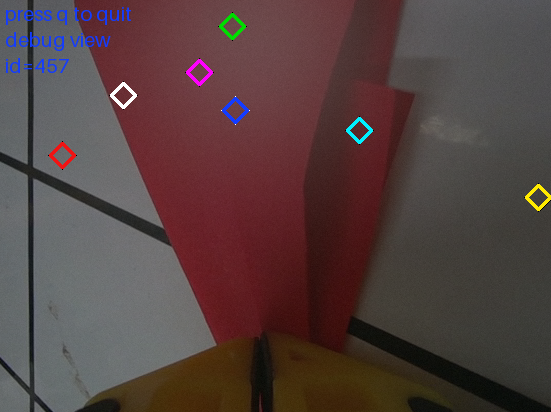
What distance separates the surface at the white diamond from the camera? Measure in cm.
10.6

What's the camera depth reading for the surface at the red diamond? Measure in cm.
13.0

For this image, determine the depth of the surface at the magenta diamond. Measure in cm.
9.1

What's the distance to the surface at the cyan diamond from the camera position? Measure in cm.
7.3

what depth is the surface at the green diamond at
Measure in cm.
8.3

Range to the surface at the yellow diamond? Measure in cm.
6.2

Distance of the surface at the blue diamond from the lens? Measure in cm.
8.6

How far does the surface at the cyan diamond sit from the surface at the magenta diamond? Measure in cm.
4.0

